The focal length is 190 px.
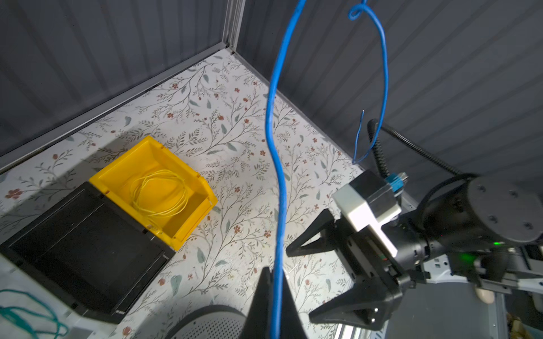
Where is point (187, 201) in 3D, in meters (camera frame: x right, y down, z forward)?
(-0.182, 0.064, 0.410)

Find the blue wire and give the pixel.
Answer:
[281,187]

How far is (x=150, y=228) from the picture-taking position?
1.047 feet

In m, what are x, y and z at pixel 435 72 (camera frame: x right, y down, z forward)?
(0.383, -0.212, 0.444)

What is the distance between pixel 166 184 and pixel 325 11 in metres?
0.56

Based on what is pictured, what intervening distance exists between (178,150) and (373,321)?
18.36 inches

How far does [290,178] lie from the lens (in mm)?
549

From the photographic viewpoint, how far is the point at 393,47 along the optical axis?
45.9 centimetres

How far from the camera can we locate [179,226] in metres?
0.40

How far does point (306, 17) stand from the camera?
52.2 centimetres

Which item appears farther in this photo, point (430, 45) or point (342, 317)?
point (430, 45)

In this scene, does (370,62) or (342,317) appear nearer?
(342,317)

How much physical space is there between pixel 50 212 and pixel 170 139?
9.43 inches

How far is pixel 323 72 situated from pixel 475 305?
0.86 metres

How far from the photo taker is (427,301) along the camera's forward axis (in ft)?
1.84

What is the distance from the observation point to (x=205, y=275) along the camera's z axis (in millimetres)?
391

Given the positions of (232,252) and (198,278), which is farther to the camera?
(232,252)

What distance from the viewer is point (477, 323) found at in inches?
23.41
